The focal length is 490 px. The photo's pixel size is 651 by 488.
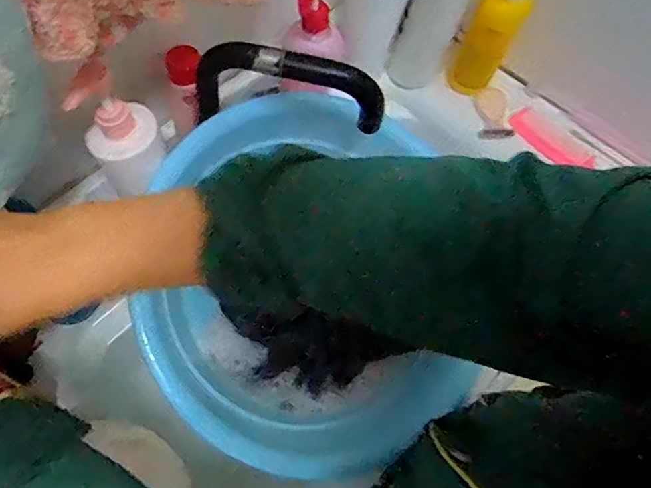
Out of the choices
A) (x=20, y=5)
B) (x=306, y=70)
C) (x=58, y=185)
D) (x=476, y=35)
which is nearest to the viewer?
(x=20, y=5)

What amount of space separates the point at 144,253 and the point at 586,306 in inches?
7.95

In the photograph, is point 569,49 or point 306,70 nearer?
point 306,70

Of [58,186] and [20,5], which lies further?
[58,186]

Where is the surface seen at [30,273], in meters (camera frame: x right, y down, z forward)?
(-0.132, 0.013, 0.200)

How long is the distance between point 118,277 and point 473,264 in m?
0.170

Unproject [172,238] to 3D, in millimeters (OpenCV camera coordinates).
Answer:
(-73, -3, 222)

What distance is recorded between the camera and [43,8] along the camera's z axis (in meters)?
0.252

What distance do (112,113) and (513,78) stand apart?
0.557m

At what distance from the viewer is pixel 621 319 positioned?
0.242 m

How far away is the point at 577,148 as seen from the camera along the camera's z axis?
2.239ft

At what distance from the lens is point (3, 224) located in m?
0.205

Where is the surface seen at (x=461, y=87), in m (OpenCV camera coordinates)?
(0.179, -0.219, 0.713)

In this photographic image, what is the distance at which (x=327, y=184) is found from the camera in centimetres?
25.7

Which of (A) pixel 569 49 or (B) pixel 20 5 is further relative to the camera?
(A) pixel 569 49

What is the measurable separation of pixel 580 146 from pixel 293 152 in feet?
1.815

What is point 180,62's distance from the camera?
0.483 meters

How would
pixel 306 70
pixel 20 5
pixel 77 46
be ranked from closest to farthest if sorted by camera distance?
pixel 20 5 < pixel 77 46 < pixel 306 70

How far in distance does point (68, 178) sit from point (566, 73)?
629 mm

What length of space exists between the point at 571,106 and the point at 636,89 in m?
0.070

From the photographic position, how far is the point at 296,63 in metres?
0.416

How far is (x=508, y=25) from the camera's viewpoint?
0.589m

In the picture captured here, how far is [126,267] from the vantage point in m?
0.214
